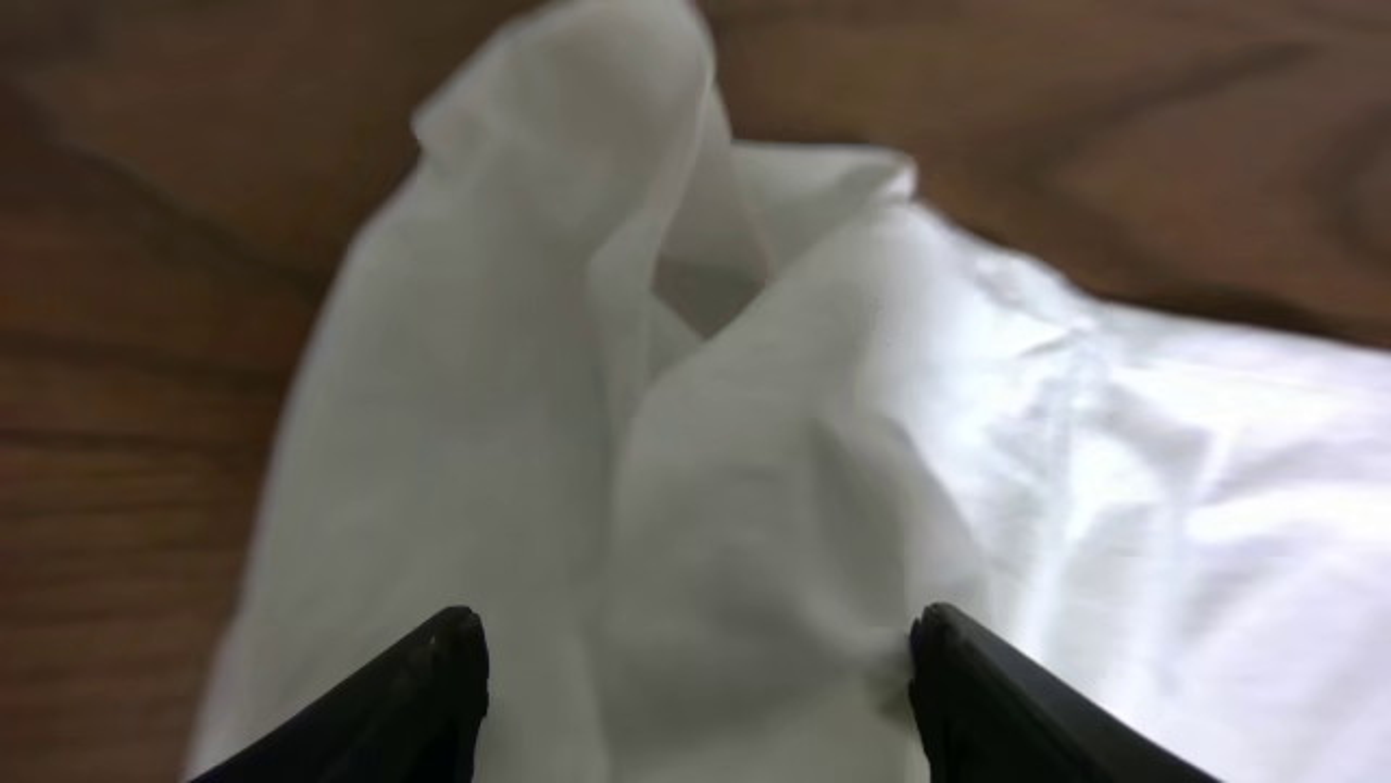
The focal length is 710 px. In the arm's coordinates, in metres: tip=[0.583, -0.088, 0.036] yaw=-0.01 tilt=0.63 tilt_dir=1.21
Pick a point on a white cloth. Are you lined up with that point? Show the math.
White cloth: at (698, 503)
Spot straight below the gripper: (654, 603)
Offset right in the image ≈ 0.008 m
Offset up in the image ≈ 0.018 m
Image right, in the arm's axes = (cos(yaw), sin(yaw)) = (cos(-0.01), sin(-0.01)) = (1.000, -0.010)
Image up, in the arm's axes = (-sin(yaw), cos(yaw)) = (0.010, 1.000)
Move = offset right × image right + offset up × image up = 0.008 × (1.000, -0.010) + 0.018 × (0.010, 1.000) = (0.008, 0.018) m
Goal = tip + move = (0.583, -0.088) + (0.008, 0.018) = (0.591, -0.070) m
Length of the move = √(0.008² + 0.018²) = 0.01970 m
Lined up (within 0.02 m)? 0.01970 < 0.02, so yes
